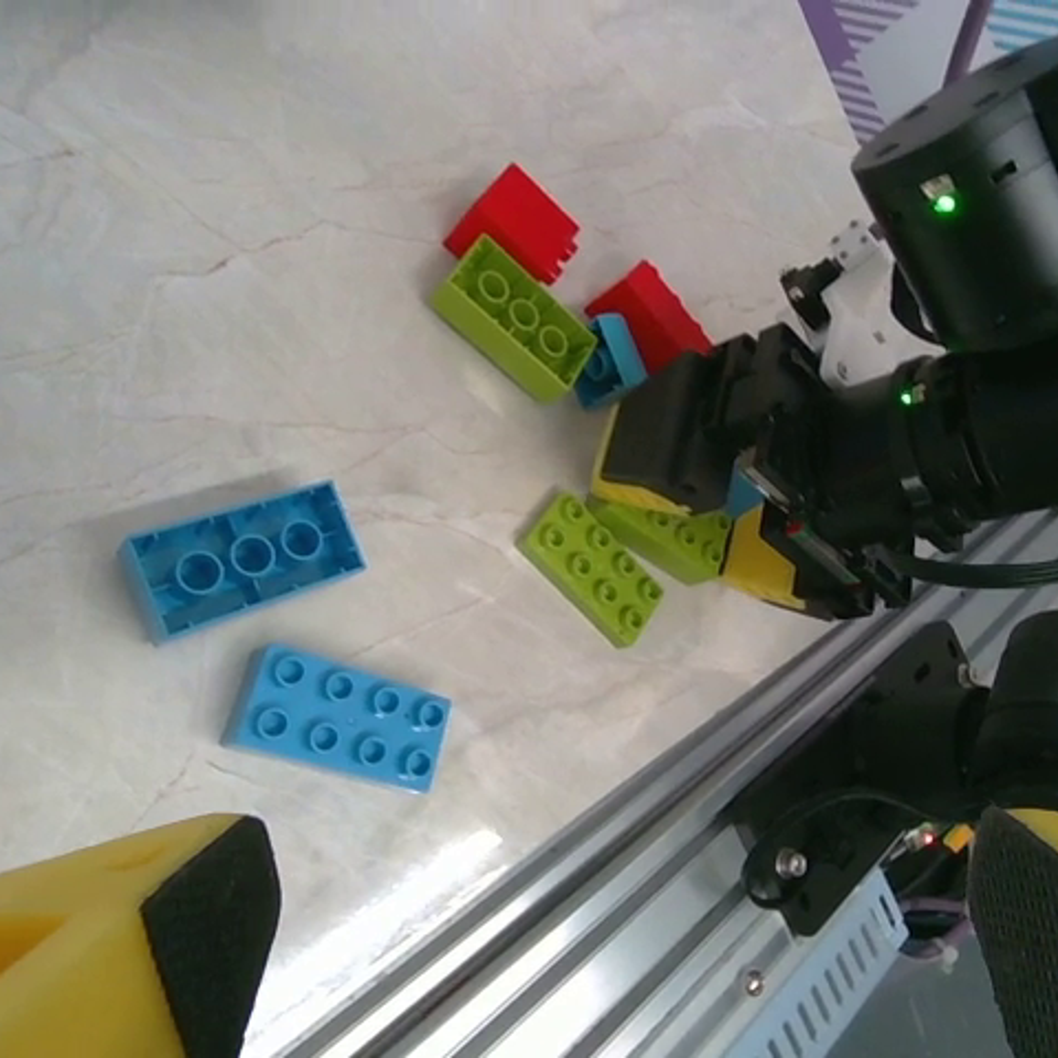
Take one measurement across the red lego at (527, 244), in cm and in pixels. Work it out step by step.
Real size: about 4.1 cm
Edge pixels: (477, 202), (560, 271)
Apparent size = sqrt((560 - 477)^2 + (271 - 202)^2) = 108 px
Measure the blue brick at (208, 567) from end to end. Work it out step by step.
Real size: about 6.5 cm
Edge pixels: (134, 593), (346, 519)
Apparent size = sqrt((346 - 134)^2 + (593 - 519)^2) = 225 px
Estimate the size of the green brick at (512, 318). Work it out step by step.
Real size: about 6.3 cm
Edge pixels: (457, 269), (575, 375)
Apparent size = sqrt((575 - 457)^2 + (375 - 269)^2) = 159 px
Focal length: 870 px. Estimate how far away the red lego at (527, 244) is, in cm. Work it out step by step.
Depth = focal length * real size / apparent size = 870 * 4.1 / 108 = 33.0 cm
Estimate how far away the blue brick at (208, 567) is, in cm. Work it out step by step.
Depth = focal length * real size / apparent size = 870 * 6.5 / 225 = 25.1 cm
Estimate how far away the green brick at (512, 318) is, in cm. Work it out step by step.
Depth = focal length * real size / apparent size = 870 * 6.3 / 159 = 34.5 cm
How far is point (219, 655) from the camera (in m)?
0.269
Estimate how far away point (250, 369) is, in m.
0.296
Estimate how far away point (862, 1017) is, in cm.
39.8
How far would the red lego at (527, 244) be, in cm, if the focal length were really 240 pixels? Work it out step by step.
Depth = focal length * real size / apparent size = 240 * 4.1 / 108 = 9.1 cm
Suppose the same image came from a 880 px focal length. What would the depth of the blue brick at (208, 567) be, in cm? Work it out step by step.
Depth = focal length * real size / apparent size = 880 * 6.5 / 225 = 25.4 cm
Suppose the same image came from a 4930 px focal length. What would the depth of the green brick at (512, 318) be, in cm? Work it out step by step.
Depth = focal length * real size / apparent size = 4930 * 6.3 / 159 = 195.3 cm
